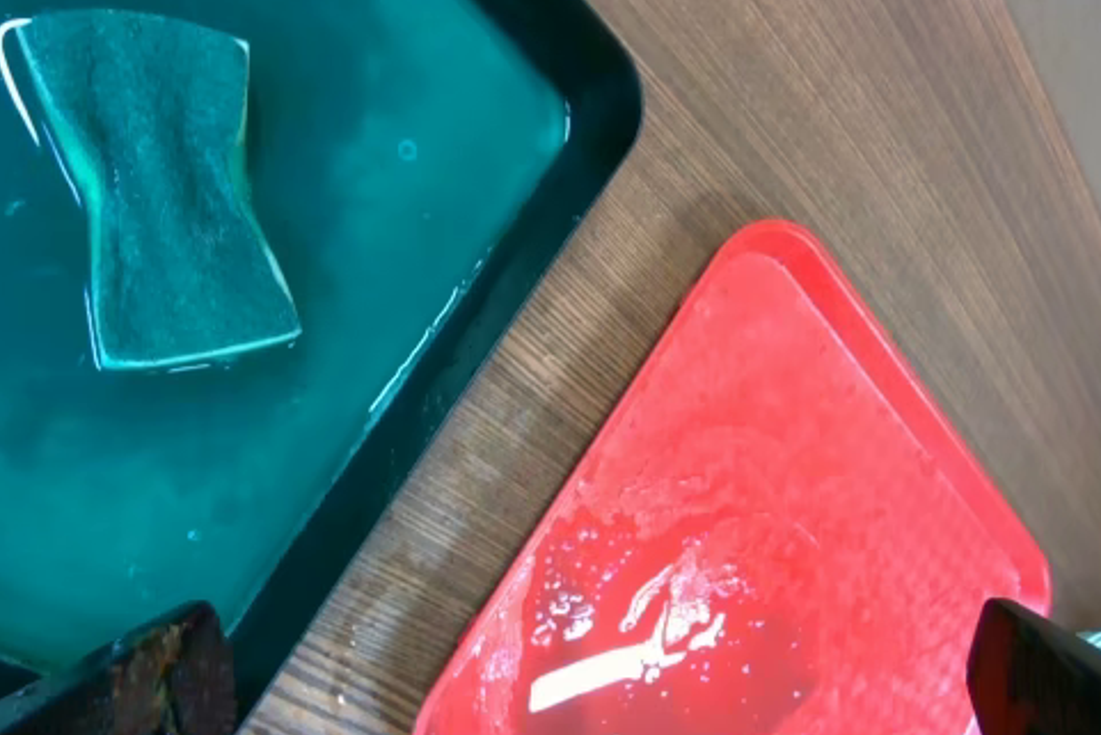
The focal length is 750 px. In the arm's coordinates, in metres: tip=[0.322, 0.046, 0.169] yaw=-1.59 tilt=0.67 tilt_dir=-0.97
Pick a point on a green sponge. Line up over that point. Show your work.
Green sponge: pixel (138, 76)
Going straight down, the gripper lands at: (304, 438)
Gap right in the picture ≈ -0.044 m
Gap up in the picture ≈ 0.101 m
Picture right, in the arm's axes = (cos(yaw), sin(yaw)) = (cos(-1.59), sin(-1.59)) = (-0.019, -1.000)
Picture up, in the arm's axes = (-sin(yaw), cos(yaw)) = (1.000, -0.019)
Move = gap right * picture right + gap up * picture up = -0.044 * (-0.019, -1.000) + 0.101 * (1.000, -0.019) = (0.102, 0.042) m
Target = tip + move = (0.322, 0.046) + (0.102, 0.042) = (0.424, 0.088) m
Distance to move = sqrt(0.102^2 + 0.042^2) = 0.110 m
Lined up to begin with (within 0.02 m)? 0.110 >= 0.02, so no
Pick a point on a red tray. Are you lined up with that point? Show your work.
Red tray: pixel (719, 637)
Going straight down, the gripper lands at: (304, 438)
Gap right in the picture ≈ 0.190 m
Gap up in the picture ≈ -0.115 m
Picture right, in the arm's axes = (cos(yaw), sin(yaw)) = (cos(-1.59), sin(-1.59)) = (-0.019, -1.000)
Picture up, in the arm's axes = (-sin(yaw), cos(yaw)) = (1.000, -0.019)
Move = gap right * picture right + gap up * picture up = 0.190 * (-0.019, -1.000) + (-0.115) * (1.000, -0.019) = (-0.119, -0.188) m
Target = tip + move = (0.322, 0.046) + (-0.119, -0.188) = (0.203, -0.142) m
Distance to move = sqrt((-0.119)^2 + (-0.188)^2) = 0.222 m
Lined up (within 0.02 m)? 0.222 >= 0.02, so no
